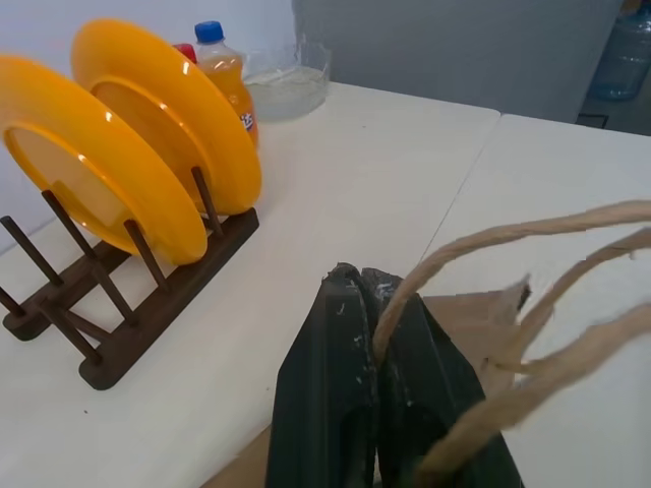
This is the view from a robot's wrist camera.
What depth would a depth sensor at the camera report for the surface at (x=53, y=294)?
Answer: 35.0 cm
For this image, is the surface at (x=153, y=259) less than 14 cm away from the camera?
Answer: no
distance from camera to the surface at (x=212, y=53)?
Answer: 44.5 cm
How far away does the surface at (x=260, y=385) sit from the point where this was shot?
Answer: 29.3 cm
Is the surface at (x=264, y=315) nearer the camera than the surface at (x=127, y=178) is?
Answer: no
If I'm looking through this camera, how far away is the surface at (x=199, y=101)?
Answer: 29.4 cm
